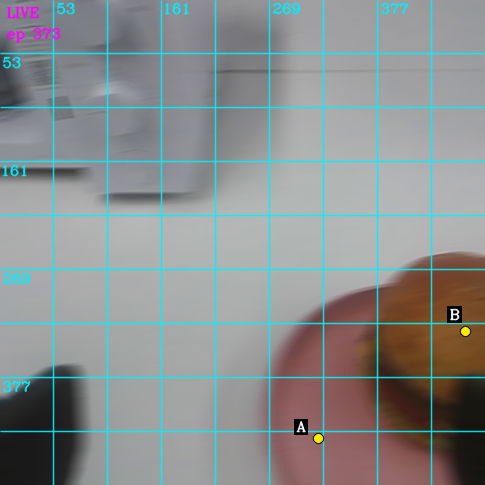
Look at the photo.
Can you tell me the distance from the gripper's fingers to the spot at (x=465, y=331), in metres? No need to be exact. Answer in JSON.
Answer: {"result_m": 0.20}
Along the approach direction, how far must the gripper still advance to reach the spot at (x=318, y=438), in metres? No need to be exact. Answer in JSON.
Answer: {"result_m": 0.19}
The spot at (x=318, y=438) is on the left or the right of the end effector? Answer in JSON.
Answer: {"result": "right"}
